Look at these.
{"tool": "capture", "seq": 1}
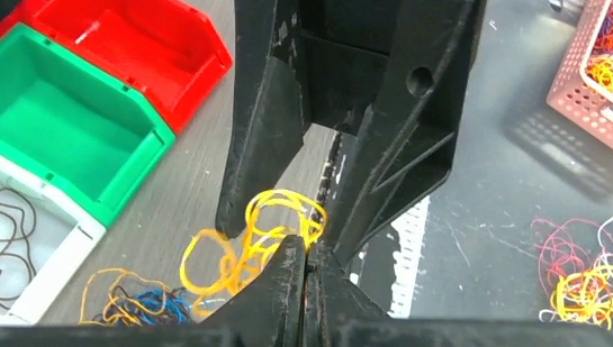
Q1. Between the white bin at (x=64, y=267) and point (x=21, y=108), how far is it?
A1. about 19.5 centimetres

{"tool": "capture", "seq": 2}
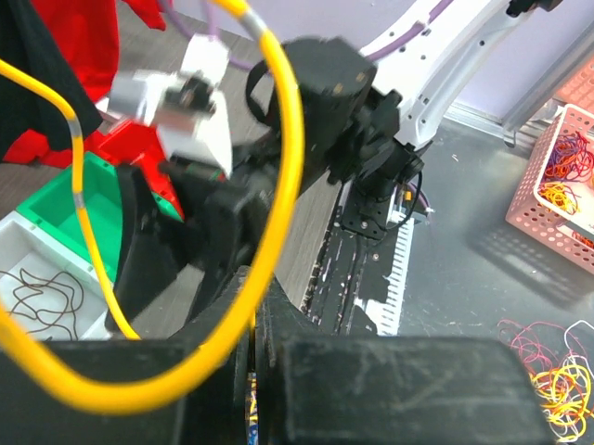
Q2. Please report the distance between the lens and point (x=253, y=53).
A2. about 81.8 centimetres

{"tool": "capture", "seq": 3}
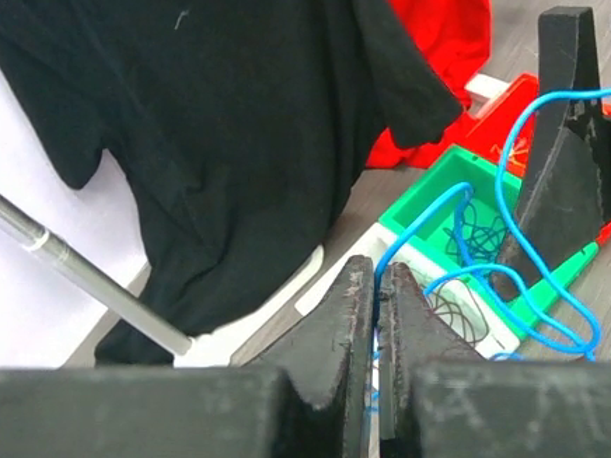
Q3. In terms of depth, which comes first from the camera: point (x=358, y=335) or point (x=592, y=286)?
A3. point (x=358, y=335)

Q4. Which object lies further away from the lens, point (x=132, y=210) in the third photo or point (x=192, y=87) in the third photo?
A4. point (x=132, y=210) in the third photo

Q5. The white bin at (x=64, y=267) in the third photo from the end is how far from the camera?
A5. about 44.3 centimetres

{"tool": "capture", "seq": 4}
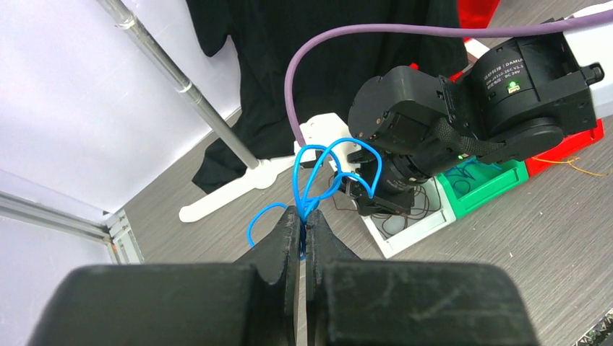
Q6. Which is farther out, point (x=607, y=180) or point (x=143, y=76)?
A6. point (x=143, y=76)

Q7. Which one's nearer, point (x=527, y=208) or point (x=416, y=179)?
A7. point (x=416, y=179)

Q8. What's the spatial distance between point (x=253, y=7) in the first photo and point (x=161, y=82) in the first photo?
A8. about 42.9 centimetres

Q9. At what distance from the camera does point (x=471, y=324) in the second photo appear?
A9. about 61.0 centimetres

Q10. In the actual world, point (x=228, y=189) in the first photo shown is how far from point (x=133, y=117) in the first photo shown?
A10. about 36.6 centimetres

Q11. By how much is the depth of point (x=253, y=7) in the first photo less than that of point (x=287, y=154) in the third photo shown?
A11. 45.3 centimetres

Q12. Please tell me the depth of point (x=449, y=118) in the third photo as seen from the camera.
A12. about 56.6 centimetres

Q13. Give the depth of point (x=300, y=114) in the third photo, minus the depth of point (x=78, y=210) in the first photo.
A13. 12.8 centimetres

